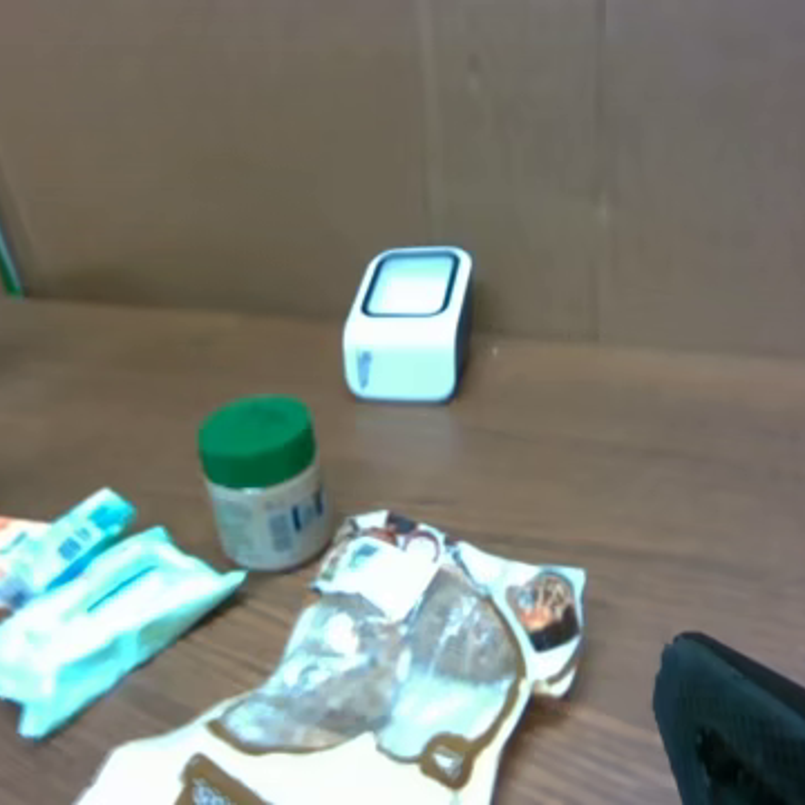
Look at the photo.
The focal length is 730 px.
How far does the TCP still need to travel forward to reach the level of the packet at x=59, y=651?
20.2 cm
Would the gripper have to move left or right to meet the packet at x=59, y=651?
Left
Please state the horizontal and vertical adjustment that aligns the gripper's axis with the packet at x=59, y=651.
12.7 cm to the left / 19.2 cm down
